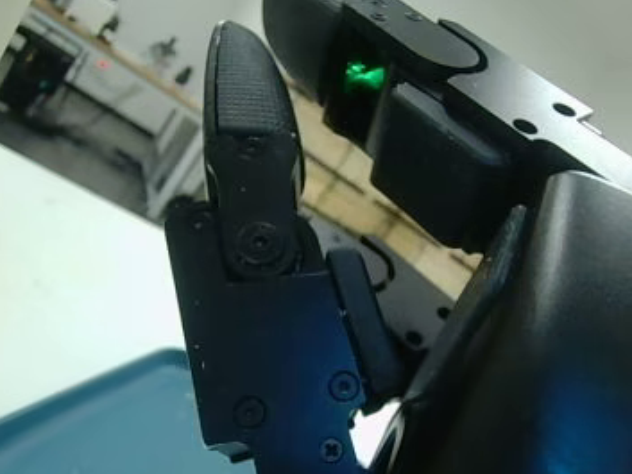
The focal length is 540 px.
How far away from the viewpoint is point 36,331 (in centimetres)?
30.2

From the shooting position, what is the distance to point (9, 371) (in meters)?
0.264

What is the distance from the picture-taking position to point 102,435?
25.3cm

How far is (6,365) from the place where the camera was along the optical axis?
0.267 meters

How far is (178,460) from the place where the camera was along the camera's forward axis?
0.266 metres

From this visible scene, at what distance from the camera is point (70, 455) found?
0.233 m
